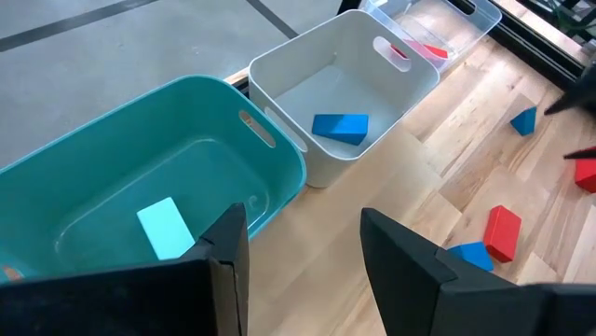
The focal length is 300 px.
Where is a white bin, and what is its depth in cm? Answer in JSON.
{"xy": [330, 74], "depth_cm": 41.0}
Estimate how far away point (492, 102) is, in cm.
47.4
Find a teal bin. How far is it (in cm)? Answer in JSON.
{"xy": [187, 146], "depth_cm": 31.5}
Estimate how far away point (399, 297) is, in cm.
7.4
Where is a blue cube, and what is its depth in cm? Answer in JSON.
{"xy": [342, 127], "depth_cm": 35.8}
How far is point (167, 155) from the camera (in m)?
0.303
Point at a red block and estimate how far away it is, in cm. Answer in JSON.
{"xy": [501, 233], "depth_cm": 34.1}
